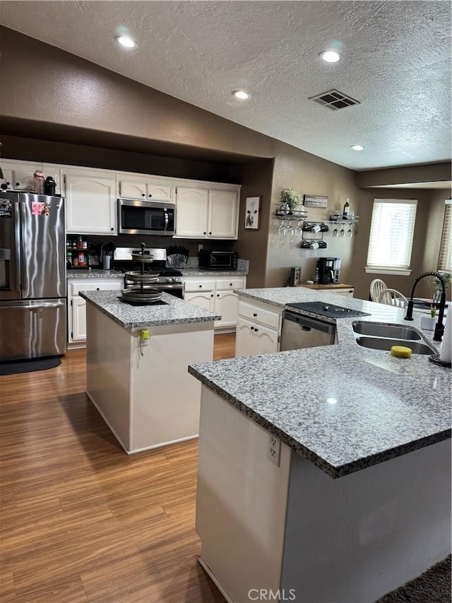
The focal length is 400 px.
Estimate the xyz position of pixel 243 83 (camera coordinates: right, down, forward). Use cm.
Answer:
(16, -197, 365)

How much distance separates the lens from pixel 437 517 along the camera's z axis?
171 cm

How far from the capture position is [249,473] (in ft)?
4.54

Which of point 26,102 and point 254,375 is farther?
point 26,102

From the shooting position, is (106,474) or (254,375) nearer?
(254,375)

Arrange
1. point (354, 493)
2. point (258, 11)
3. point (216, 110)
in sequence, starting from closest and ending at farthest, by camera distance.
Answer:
1. point (354, 493)
2. point (258, 11)
3. point (216, 110)

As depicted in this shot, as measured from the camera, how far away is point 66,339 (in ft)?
14.8

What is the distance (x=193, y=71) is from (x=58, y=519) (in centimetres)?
355

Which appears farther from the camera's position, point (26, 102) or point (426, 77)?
point (26, 102)

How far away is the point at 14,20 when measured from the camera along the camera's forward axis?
10.7 feet

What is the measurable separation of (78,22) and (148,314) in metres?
2.42

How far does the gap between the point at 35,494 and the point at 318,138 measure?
4.59m

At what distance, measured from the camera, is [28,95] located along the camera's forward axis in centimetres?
360

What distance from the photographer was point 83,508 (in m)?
2.11

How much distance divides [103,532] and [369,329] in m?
1.98

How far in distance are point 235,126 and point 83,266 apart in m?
2.52

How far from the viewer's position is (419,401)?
1.44m

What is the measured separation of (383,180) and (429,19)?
3.80m

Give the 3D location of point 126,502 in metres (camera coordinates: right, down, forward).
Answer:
(-0.53, 1.08, 2.17)

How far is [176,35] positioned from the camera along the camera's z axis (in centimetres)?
303

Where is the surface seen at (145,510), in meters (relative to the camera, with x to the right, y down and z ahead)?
(-0.42, 1.10, 2.12)

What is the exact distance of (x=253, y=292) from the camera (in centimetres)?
367

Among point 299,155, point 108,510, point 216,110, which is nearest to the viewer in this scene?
point 108,510
